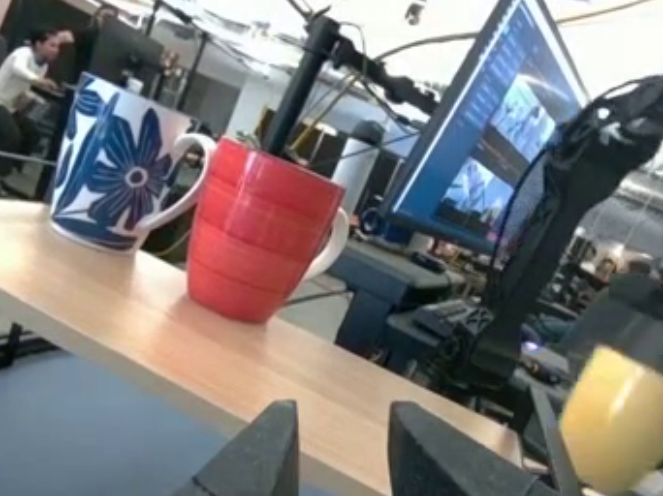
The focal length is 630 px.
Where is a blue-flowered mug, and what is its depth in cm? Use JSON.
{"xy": [130, 138], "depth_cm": 41.8}
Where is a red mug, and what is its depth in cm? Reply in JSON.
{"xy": [268, 204], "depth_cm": 38.2}
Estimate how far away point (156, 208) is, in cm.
45.7
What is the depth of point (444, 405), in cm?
40.5
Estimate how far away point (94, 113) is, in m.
0.414
